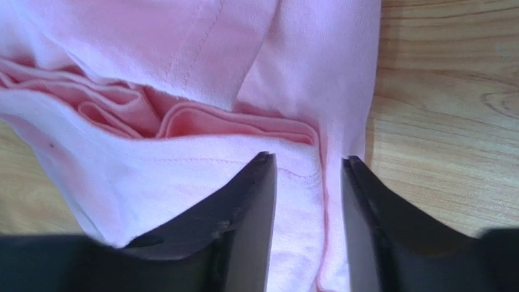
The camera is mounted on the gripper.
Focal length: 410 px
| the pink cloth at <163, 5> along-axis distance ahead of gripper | 34 mm. |
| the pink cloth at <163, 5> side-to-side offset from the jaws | Left 48 mm. |
